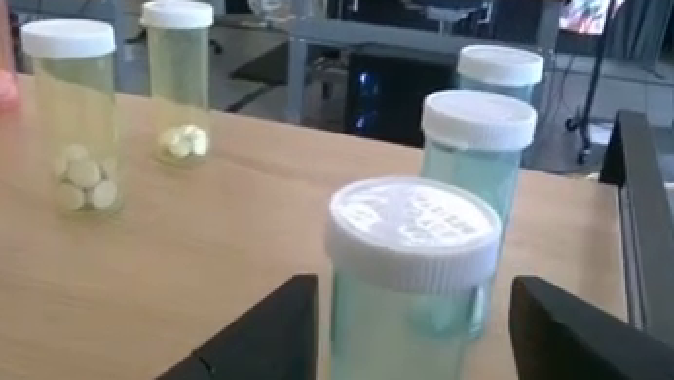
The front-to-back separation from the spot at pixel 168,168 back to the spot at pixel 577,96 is 131.3 inches.
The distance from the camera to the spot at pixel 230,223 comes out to 8.5 inches.
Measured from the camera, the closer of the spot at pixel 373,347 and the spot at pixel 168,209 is the spot at pixel 373,347.
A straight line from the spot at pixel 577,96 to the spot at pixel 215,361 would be 150.5 inches long.
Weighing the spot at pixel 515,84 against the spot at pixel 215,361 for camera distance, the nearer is the spot at pixel 215,361.
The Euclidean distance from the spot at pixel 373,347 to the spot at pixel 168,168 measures 6.9 inches.
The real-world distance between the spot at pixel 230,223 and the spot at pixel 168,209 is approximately 1.0 inches.
